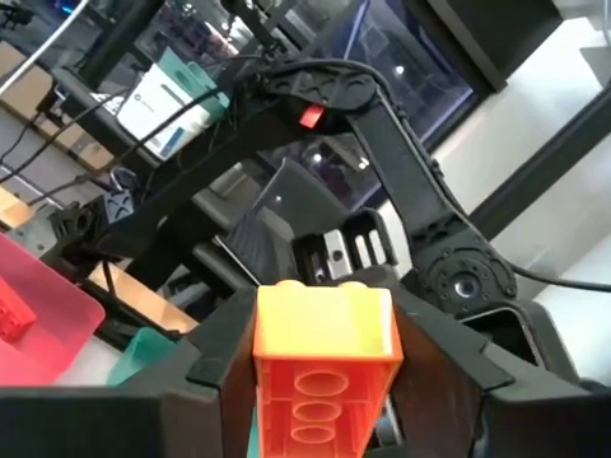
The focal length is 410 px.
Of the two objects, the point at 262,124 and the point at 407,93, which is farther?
the point at 407,93

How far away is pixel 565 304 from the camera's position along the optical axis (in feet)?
8.71

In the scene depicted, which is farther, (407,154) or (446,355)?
(407,154)

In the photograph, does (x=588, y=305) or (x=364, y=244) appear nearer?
(x=364, y=244)

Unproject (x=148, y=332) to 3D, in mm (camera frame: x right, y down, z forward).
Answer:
(-190, 125, 482)

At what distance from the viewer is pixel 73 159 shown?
275.9cm

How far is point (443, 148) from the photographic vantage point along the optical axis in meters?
3.25

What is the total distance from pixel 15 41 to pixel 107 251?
318.8 cm

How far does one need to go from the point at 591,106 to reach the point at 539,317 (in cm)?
38.6

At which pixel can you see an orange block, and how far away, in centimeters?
[322,363], 8.5 centimeters

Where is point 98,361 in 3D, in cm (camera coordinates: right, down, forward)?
(-25.1, 16.1, 47.7)

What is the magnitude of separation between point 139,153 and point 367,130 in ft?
1.71

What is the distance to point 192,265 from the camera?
2.657 ft

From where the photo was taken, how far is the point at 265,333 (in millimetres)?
85

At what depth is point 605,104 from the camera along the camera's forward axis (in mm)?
473

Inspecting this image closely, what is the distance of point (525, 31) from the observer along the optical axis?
9.912 feet

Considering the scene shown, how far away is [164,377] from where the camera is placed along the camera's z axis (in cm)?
5.9

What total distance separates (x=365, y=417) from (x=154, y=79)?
746 mm
